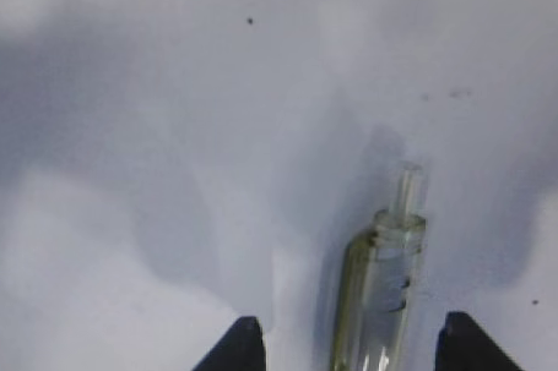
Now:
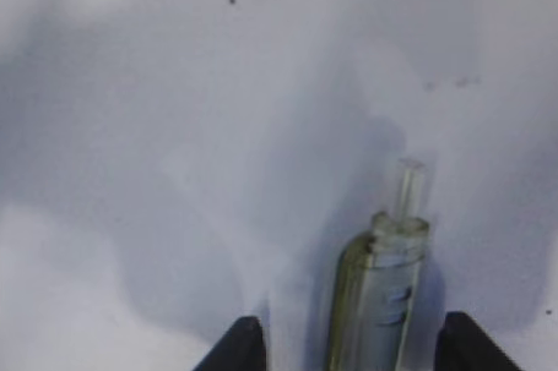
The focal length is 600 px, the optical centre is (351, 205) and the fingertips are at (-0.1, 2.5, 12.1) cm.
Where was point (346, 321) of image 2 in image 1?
[350, 309]
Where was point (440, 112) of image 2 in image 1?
[436, 120]
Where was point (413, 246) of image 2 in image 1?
[412, 240]
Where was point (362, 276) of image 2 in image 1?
[365, 267]
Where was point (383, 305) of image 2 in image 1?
[384, 293]
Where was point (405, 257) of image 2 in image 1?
[404, 250]
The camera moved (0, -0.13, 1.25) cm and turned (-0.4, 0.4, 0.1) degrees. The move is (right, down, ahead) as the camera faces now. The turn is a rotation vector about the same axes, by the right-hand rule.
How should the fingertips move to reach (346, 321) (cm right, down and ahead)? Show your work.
In image 1: (350, 309)
Lens distortion: small, but the point shifts too little to triangulate reliably
Depth ≈ 11.6 cm
Right of the camera = (x - centre x) * depth / focal length = (346 - 351) * 11.6 / 600 = -0.1 cm
Down from the camera = (y - centre y) * depth / focal length = (321 - 205) * 11.6 / 600 = 2.2 cm
Offset = (right, down, depth) - fingertips = (-0.1, 2.2, 11.6) - (-0.1, 2.5, 12.1) = (0.0, -0.3, -0.5) cm
Between the fingers? yes
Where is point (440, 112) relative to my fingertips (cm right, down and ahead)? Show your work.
In image 1: (436, 120)
Lens distortion: small
With the camera's turn undone = (436, 120) rotated by (0.4, -0.4, -0.1) degrees = (432, 116)
Shift in x = 432 - 440 = -8 px, too small to triangulate
Depth ≈ 11.1 cm
Right of the camera = (x - centre x) * depth / focal length = (440 - 351) * 11.1 / 600 = 1.6 cm
Down from the camera = (y - centre y) * depth / focal length = (112 - 205) * 11.1 / 600 = -1.7 cm
Offset = (right, down, depth) - fingertips = (1.6, -1.7, 11.1) - (-0.1, 2.5, 12.1) = (1.7, -4.2, -1.0) cm
Between the fingers? no
